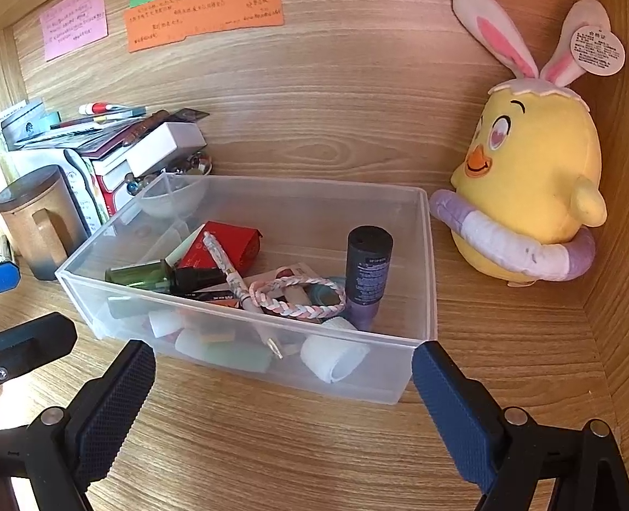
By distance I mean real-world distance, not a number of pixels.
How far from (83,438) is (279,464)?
14.7cm

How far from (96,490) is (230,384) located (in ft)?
0.412

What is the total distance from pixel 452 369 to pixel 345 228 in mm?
225

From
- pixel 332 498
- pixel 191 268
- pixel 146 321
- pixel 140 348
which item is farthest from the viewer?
pixel 191 268

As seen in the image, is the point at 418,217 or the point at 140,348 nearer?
the point at 140,348

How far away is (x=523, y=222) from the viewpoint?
21.2cm

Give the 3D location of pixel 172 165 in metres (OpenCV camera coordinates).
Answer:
(-0.168, -0.109, 0.369)

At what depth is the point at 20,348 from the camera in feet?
0.275

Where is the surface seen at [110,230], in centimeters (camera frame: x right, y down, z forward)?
(-17.2, -2.1, 24.9)

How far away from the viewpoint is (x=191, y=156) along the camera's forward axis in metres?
0.385

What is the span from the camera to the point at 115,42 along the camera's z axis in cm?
32.4

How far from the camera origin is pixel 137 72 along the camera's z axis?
350 millimetres

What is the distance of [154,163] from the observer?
1.122 feet

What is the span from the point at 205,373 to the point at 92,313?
107mm

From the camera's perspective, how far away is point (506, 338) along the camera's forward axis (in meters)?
0.236

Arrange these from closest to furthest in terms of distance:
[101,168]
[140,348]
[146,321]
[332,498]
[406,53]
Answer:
[140,348], [332,498], [146,321], [406,53], [101,168]

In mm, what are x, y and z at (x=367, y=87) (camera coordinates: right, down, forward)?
(60, -177, 327)

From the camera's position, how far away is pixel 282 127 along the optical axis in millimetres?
373

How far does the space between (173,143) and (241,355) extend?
0.814 ft

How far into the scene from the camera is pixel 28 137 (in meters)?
0.323

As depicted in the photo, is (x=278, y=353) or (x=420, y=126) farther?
(x=420, y=126)

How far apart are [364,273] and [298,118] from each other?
0.791 ft
